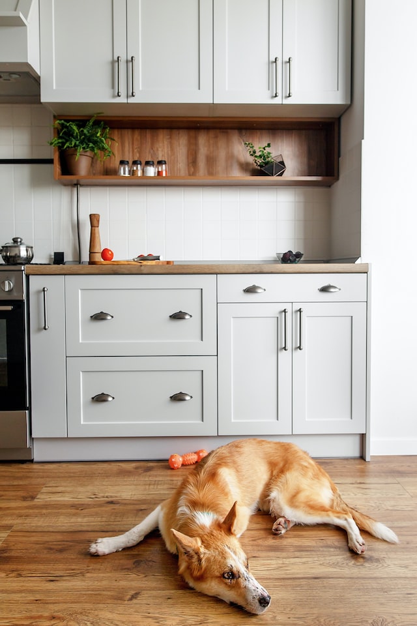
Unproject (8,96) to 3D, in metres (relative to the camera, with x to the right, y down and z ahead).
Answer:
(-1.22, -1.32, 3.25)

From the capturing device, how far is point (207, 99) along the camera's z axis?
2994 millimetres

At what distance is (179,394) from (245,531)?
897 mm

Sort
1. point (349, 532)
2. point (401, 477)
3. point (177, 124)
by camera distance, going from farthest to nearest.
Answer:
point (177, 124) > point (401, 477) > point (349, 532)

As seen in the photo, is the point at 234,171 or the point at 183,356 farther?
the point at 234,171

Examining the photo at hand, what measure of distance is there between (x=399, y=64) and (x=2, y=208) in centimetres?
246

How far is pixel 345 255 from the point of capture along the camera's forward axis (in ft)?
10.2

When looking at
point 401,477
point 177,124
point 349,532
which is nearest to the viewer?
point 349,532

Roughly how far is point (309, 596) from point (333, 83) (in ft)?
8.58

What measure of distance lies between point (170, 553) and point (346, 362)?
138 centimetres

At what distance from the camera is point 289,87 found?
9.84ft

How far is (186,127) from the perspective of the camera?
3361 mm

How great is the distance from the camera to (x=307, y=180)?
10.6 ft

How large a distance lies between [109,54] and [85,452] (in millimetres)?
2190

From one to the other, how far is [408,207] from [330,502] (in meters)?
1.66

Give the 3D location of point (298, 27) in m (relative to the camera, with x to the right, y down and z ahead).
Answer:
(0.51, -1.61, 2.99)

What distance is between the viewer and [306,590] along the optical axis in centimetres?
162

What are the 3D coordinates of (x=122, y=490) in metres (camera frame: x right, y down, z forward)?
(-0.39, 0.80, 2.39)

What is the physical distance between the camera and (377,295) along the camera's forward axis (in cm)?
286

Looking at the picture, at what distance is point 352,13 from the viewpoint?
9.82 ft

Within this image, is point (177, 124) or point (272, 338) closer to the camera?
point (272, 338)

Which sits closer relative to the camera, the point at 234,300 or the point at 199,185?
the point at 234,300

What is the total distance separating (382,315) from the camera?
2.87 m
